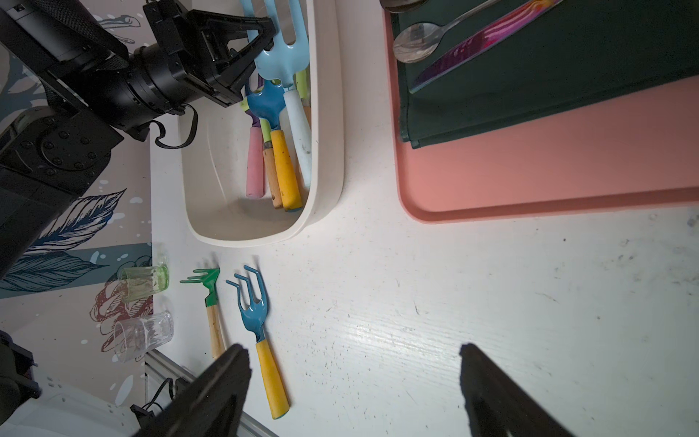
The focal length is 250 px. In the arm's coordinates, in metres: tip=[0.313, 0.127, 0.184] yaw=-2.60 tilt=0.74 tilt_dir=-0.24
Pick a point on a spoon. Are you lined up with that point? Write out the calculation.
Spoon: pixel (415, 43)
Spot straight below the gripper: (448, 276)
Error right in the picture ≈ -0.023 m
Error up in the picture ≈ 0.211 m
Picture right, in the arm's axes = (cos(yaw), sin(yaw)) = (cos(-2.60), sin(-2.60)) = (-0.857, -0.516)
Picture up, in the arm's axes = (-sin(yaw), cos(yaw)) = (0.516, -0.857)
Move = error right × picture right + error up × picture up = -0.023 × (-0.857, -0.516) + 0.211 × (0.516, -0.857) = (0.129, -0.169) m
Target = tip + move = (0.313, 0.127) + (0.129, -0.169) = (0.442, -0.042) m
Length of the move = √(0.129² + (-0.169)²) = 0.213 m
Lined up (within 0.02 m)? 0.213 ≥ 0.02, so no
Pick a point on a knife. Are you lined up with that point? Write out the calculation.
Knife: pixel (484, 39)
Spot straight below the gripper: (448, 276)
Error right in the picture ≈ 0.035 m
Error up in the picture ≈ 0.201 m
Picture right, in the arm's axes = (cos(yaw), sin(yaw)) = (cos(-2.60), sin(-2.60)) = (-0.857, -0.516)
Picture up, in the arm's axes = (-sin(yaw), cos(yaw)) = (0.516, -0.857)
Move = error right × picture right + error up × picture up = 0.035 × (-0.857, -0.516) + 0.201 × (0.516, -0.857) = (0.074, -0.190) m
Target = tip + move = (0.313, 0.127) + (0.074, -0.190) = (0.387, -0.063) m
Length of the move = √(0.074² + (-0.190)²) = 0.204 m
Lined up (within 0.02 m)? 0.204 ≥ 0.02, so no
